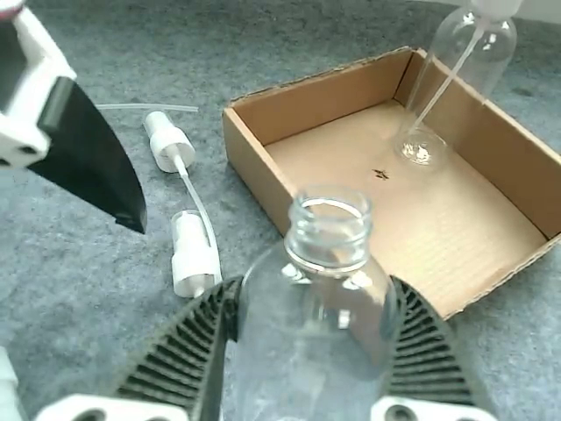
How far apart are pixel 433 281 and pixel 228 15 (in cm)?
29.7

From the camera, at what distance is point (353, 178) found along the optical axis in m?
0.26

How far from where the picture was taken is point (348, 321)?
0.350 ft

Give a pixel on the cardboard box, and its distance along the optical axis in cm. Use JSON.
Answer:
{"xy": [263, 167], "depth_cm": 20.9}

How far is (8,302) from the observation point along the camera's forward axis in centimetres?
18.8

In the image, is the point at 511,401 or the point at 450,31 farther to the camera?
the point at 450,31

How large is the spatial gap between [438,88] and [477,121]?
51mm

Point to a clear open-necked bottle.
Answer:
(323,281)

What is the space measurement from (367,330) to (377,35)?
335mm

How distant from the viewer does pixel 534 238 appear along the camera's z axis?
24.3cm

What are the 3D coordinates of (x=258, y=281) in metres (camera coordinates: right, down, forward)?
(-0.010, 0.021, 0.117)

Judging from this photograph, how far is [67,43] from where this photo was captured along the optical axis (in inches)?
12.46

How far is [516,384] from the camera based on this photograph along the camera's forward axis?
0.631 feet

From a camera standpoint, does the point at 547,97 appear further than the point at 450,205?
Yes

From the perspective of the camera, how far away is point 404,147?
0.874 feet

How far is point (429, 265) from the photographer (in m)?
0.23

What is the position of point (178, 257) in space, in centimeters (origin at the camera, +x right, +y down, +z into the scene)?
(-5.6, 2.3, 19.7)

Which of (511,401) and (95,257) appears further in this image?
(95,257)

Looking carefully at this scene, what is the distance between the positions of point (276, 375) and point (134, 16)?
1.147ft
